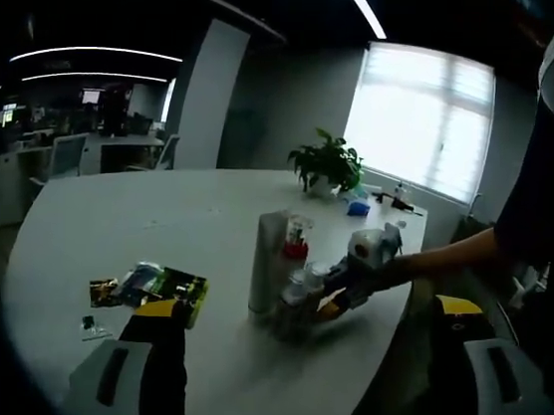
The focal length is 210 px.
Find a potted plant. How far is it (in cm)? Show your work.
Location: (327, 165)
Edge pixels: (307, 145), (347, 190)
Apparent size = √((347 - 307)² + (190 - 145)²) = 60 px
True size ≈ 32.8 cm
Depth = focal length · true size / apparent size = 210 · 32.8 / 60 = 114.8 cm
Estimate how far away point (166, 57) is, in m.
3.144
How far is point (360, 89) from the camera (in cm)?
243.3
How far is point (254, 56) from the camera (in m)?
3.234
